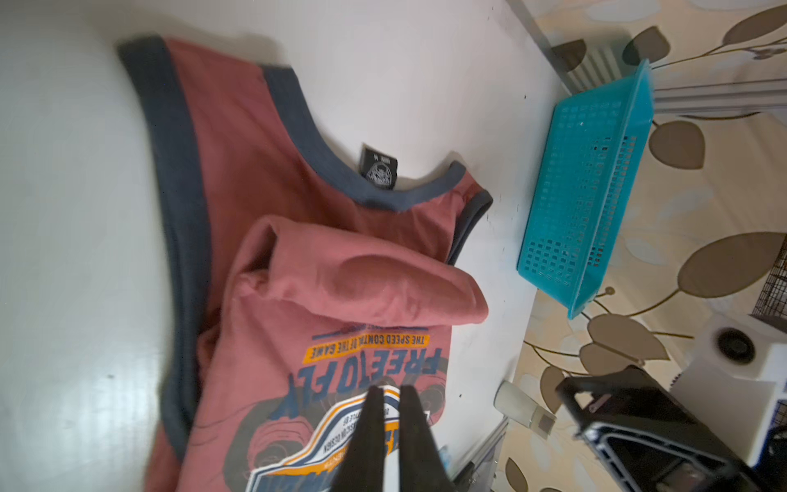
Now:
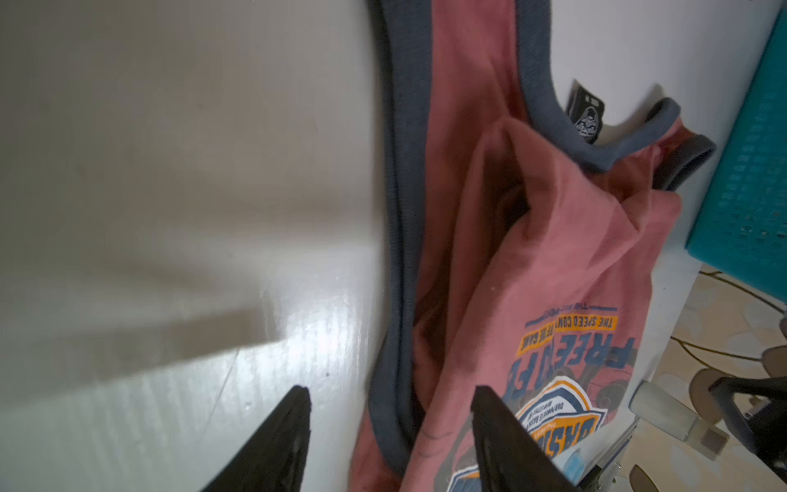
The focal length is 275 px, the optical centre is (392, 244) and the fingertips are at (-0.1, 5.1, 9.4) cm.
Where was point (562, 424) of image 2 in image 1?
[389, 428]
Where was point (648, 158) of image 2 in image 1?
[447, 203]
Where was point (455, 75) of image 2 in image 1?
[225, 135]
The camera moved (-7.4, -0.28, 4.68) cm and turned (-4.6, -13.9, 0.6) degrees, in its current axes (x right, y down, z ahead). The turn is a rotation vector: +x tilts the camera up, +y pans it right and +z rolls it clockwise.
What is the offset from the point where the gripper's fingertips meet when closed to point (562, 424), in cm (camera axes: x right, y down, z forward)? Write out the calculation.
Match in image 1: (389, 428)
Lens distortion: small
Without the rotation = (389, 428) rotated by (4.6, 13.9, -0.6) degrees = (457, 402)
Disparity in x = 457 - 562 = -105 px
Pixels from centre = 457 - 392 = 65 px
Depth = (focal length * move right - pixels from centre * move ahead) / disparity = (275 * (-7.4) - 65 * 4.68) / (-105) = (-2035 - 304.2) / (-105) = -2339.2 / (-105) = 22.3 cm
Right of the camera: about 13.9 cm
Down from the camera: about 13.7 cm
From the fingertips = (right, down, depth) - fingertips = (13.9, 13.7, 22.3) - (-0.1, 5.1, 9.4) = (14.0, 8.6, 12.9) cm
Between the fingers? no
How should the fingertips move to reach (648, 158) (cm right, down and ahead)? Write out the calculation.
Match in image 1: (447, 203)
Lens distortion: small
Without the rotation = (447, 203) rotated by (4.6, 13.9, -0.6) degrees = (522, 175)
Disparity in x = 522 - 648 = -126 px
Pixels from centre = 522 - 392 = 130 px
Depth = (focal length * move right - pixels from centre * move ahead) / disparity = (275 * (-7.4) - 130 * 4.68) / (-126) = (-2035 - 608.4) / (-126) = -2643.4 / (-126) = 21.0 cm
Right of the camera: about 19.6 cm
Down from the camera: about -6.2 cm
From the fingertips = (right, down, depth) - fingertips = (19.6, -6.2, 21.0) - (-0.1, 5.1, 9.4) = (19.7, -11.3, 11.6) cm
Between the fingers? no
